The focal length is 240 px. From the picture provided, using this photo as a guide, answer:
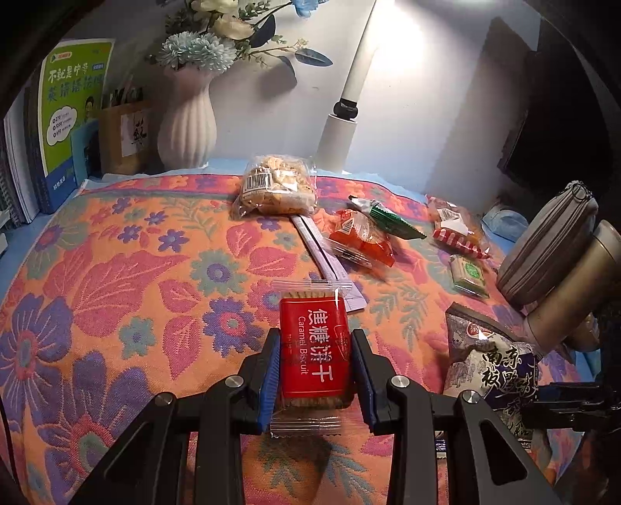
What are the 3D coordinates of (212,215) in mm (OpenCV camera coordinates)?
(-103, -62, 228)

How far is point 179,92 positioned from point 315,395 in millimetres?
369

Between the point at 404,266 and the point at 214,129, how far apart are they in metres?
0.324

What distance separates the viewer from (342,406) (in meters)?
0.099

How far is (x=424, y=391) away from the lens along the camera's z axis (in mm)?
70

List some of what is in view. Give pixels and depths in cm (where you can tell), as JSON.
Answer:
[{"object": "clear cookie pack", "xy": [276, 190]}, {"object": "thin sachet", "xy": [322, 260], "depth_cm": 21.3}, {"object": "metal bottle", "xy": [582, 280]}, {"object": "green packet", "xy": [388, 216], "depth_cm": 22.6}, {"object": "red-striped bag", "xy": [458, 229], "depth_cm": 27.8}, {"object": "lamp", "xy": [349, 105], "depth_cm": 28.5}]

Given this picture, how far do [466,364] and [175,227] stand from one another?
271 millimetres

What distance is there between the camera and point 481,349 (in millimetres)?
131

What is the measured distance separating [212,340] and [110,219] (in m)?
0.189

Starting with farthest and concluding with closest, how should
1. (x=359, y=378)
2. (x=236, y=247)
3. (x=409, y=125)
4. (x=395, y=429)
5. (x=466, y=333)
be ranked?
(x=409, y=125)
(x=236, y=247)
(x=466, y=333)
(x=359, y=378)
(x=395, y=429)

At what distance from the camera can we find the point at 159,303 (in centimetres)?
14.2

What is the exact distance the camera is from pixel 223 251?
0.196 metres

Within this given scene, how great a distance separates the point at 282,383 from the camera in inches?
4.05

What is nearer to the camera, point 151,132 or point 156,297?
point 156,297

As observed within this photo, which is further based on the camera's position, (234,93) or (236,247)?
(234,93)

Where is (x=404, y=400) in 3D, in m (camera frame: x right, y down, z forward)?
(0.031, 0.042, 0.068)

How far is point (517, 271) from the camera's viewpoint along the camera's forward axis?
0.777 feet

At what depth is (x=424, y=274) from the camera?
0.246m
